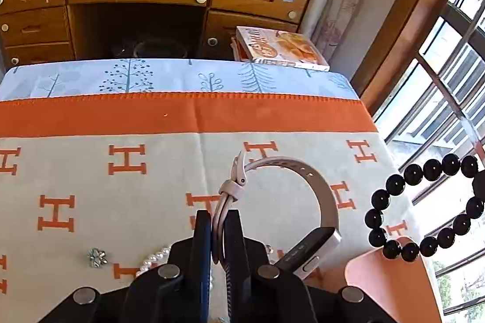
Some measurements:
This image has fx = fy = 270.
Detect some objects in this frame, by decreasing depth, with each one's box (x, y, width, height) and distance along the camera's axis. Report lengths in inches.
- book: [236, 26, 93, 45], 27.7 in
- white pearl bracelet: [136, 246, 77, 44], 10.0 in

